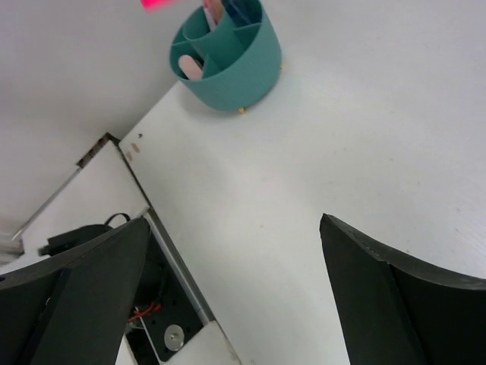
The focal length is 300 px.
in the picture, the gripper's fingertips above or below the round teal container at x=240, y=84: below
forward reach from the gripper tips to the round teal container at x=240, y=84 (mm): 270
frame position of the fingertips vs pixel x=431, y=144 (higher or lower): lower
